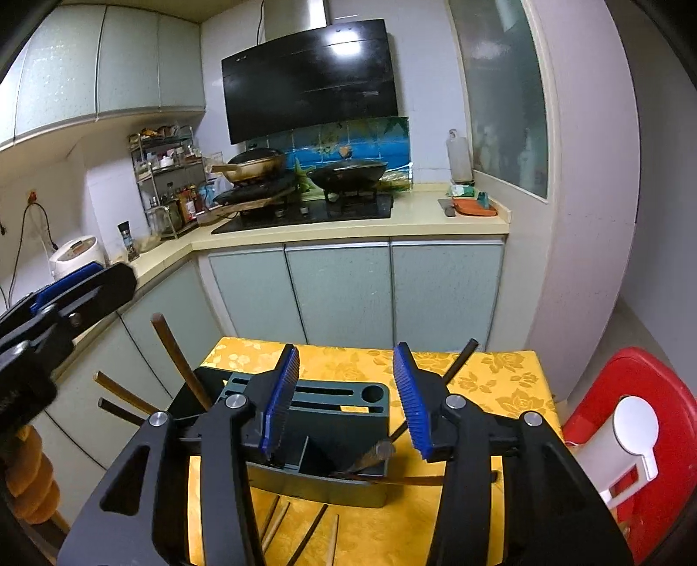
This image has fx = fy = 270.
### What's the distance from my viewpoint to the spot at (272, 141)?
Close to 1235 millimeters.

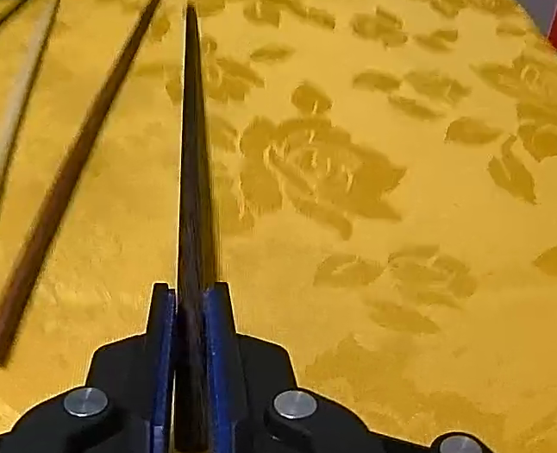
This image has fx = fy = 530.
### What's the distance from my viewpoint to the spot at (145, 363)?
Close to 85 millimeters.

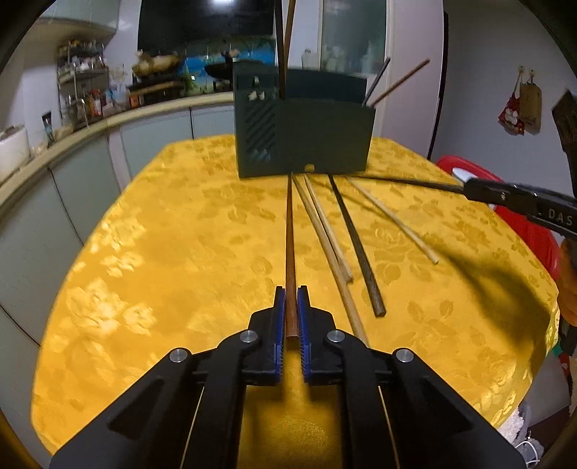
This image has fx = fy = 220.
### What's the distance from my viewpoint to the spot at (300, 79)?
Close to 261 millimeters.

